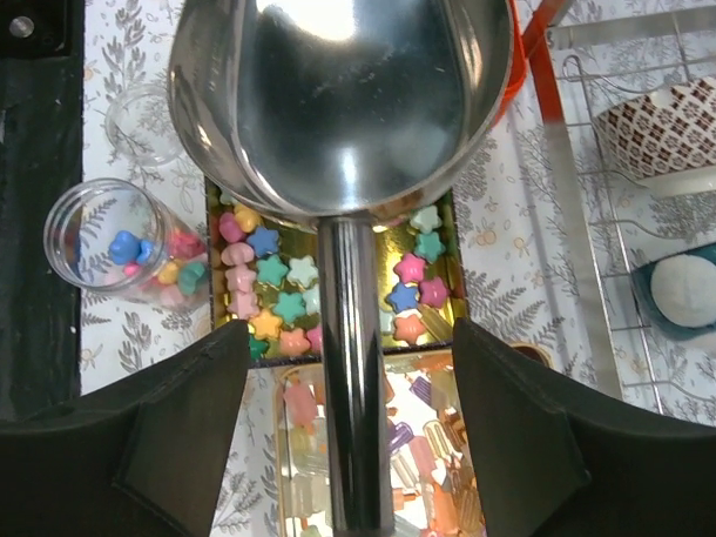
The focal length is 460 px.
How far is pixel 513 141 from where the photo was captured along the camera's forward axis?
385 millimetres

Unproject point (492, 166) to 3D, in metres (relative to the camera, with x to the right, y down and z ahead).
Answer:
(0.111, -0.084, 0.381)

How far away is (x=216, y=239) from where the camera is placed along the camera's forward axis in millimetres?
335

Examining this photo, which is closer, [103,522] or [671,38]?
[103,522]

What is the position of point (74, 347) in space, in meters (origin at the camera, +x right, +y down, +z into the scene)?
(-0.217, 0.060, 0.348)

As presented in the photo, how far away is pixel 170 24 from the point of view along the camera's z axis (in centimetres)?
39.8

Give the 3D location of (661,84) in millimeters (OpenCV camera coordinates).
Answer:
(261, -158, 394)

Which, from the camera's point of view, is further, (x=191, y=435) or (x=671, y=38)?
(x=671, y=38)

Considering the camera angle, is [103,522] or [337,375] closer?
[103,522]

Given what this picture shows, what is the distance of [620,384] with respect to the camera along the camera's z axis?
289 mm

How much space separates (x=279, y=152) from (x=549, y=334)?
272 millimetres

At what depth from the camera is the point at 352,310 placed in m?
0.14

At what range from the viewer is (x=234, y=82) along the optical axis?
177 millimetres

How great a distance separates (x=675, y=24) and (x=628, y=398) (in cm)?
31.8

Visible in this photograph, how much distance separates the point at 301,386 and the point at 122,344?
0.14 meters

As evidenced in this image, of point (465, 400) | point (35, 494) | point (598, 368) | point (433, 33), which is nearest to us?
point (35, 494)

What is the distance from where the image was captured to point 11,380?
1.120ft

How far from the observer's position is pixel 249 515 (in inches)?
12.93

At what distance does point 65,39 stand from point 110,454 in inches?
17.80

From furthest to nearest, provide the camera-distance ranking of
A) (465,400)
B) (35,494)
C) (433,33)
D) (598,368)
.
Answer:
(598,368) > (433,33) > (465,400) > (35,494)

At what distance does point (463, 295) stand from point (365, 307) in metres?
0.18

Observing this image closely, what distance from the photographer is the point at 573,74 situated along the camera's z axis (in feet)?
1.30

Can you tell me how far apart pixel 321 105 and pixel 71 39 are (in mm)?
347
